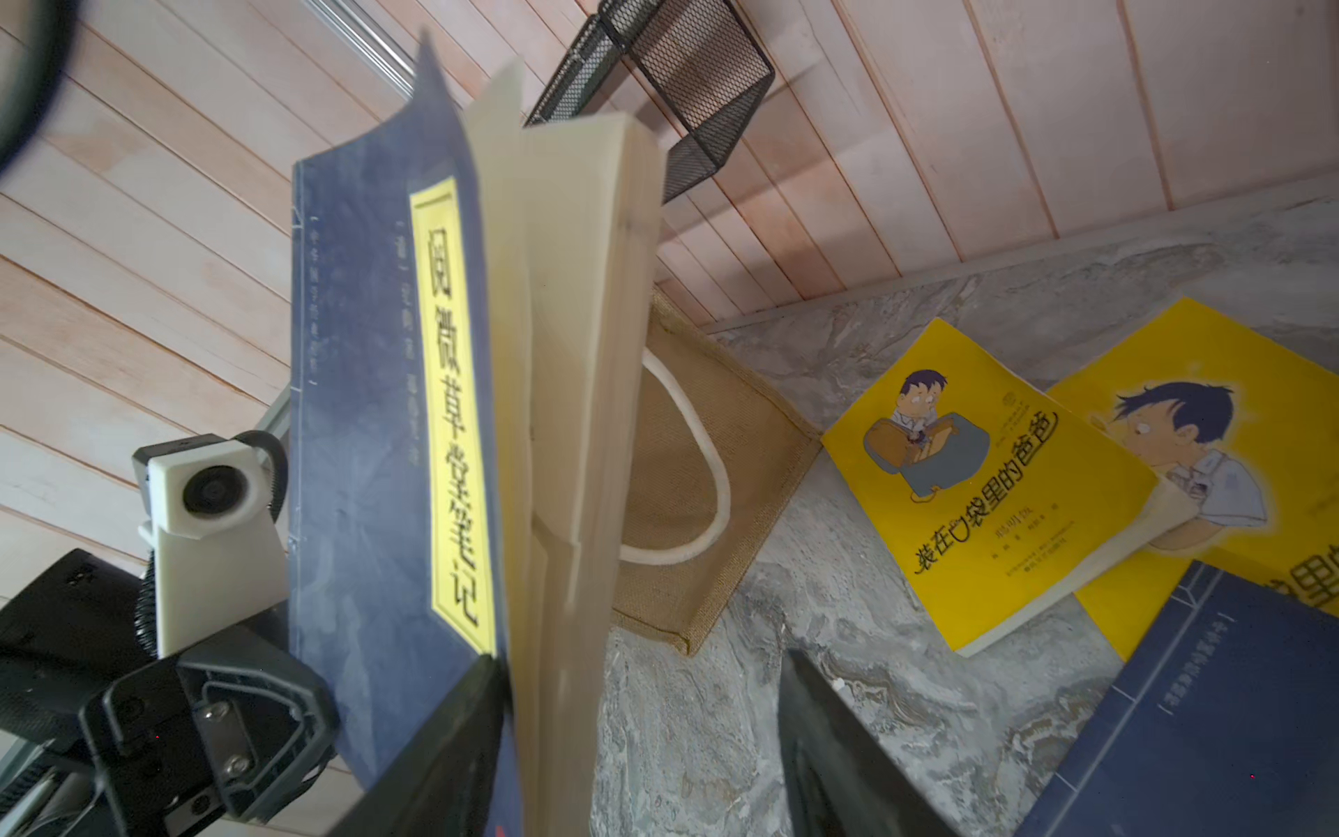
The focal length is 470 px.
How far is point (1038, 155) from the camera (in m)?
0.389
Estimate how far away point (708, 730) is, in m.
0.410
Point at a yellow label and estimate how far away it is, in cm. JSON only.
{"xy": [462, 568], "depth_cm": 10.5}
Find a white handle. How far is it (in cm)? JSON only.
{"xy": [699, 431], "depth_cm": 37.4}
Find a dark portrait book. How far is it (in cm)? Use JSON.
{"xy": [1160, 751], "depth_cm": 21.6}
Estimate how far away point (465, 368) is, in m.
0.089
